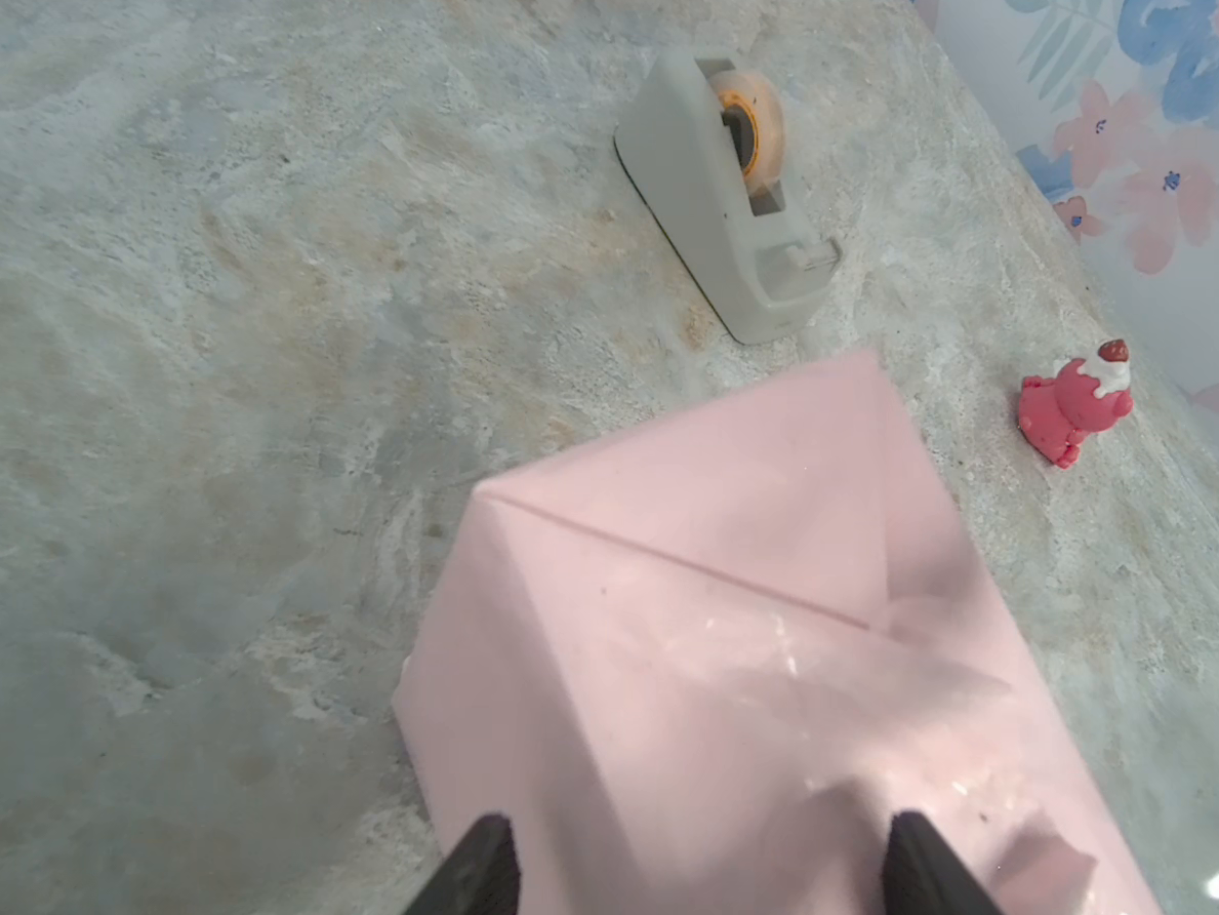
To get the grey tape dispenser at (729, 194) to the red figurine at (1074, 409), which way does it have to go in the frame: down or up?

Down.

which direction does the grey tape dispenser at (729, 194) need to be dragged to reach the red figurine at (1074, 409), right or left?

Right.

Is the grey tape dispenser at (729, 194) too wide for the jaws at an opening of 3 centimetres?

Yes.

